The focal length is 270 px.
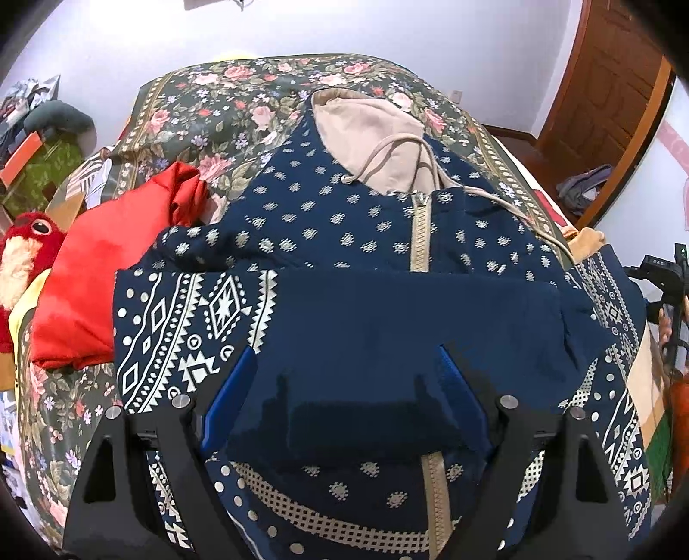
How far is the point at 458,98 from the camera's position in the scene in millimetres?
1256

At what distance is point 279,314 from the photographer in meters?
0.18

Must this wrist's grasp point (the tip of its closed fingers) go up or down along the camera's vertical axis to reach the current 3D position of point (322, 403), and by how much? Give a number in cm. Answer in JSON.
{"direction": "down", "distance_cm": 4.5}

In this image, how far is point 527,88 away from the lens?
1.15 metres

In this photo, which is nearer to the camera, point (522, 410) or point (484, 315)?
point (522, 410)

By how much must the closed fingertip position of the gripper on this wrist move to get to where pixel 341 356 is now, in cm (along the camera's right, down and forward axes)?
(-0.2, 1.8, 4.1)

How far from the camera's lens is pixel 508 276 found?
20.6 centimetres

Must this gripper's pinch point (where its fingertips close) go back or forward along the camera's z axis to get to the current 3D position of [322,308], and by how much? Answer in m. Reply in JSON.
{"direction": "forward", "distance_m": 0.054}

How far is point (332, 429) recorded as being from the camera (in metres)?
0.14

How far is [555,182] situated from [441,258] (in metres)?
1.81

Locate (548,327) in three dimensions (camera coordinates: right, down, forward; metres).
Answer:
(0.174, 0.042, 0.175)

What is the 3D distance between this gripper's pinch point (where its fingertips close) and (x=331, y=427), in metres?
0.06

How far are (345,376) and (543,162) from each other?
2.10 metres

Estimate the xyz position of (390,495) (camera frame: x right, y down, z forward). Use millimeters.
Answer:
(25, 122, 110)

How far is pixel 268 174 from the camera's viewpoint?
0.757 feet

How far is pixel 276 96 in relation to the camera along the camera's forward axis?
396 mm

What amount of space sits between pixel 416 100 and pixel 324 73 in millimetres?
211

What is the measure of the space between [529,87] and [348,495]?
86.89 inches

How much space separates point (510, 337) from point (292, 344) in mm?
167

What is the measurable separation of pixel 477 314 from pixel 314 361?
0.12m

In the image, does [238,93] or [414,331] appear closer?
[414,331]

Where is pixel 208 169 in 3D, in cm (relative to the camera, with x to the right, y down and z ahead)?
(-22.7, -18.0, 37.2)

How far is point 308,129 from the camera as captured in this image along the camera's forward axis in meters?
0.28

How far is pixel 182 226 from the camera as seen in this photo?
18.3cm

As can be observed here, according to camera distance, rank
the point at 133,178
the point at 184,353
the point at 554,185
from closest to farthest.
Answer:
the point at 184,353 → the point at 133,178 → the point at 554,185

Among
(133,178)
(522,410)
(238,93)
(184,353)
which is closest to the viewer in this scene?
(522,410)

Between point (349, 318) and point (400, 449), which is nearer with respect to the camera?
point (400, 449)
